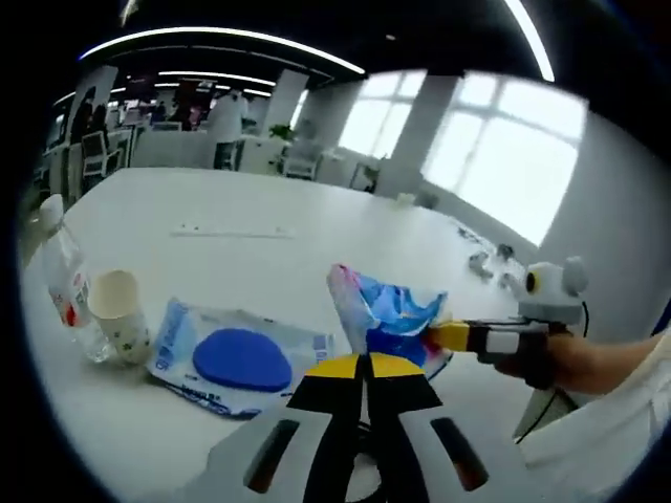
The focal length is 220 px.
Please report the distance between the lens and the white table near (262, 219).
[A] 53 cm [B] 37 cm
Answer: A
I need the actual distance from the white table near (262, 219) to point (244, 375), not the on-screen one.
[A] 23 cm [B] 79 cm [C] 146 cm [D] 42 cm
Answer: D
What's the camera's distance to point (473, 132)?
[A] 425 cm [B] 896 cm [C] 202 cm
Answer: C
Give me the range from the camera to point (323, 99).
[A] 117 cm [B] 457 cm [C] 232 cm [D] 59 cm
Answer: B
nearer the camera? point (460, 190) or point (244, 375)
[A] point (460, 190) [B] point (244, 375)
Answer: B
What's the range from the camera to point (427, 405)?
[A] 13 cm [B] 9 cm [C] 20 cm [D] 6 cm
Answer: D
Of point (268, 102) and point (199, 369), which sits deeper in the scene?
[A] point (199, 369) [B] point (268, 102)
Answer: B
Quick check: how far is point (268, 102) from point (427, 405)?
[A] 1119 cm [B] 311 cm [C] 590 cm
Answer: C
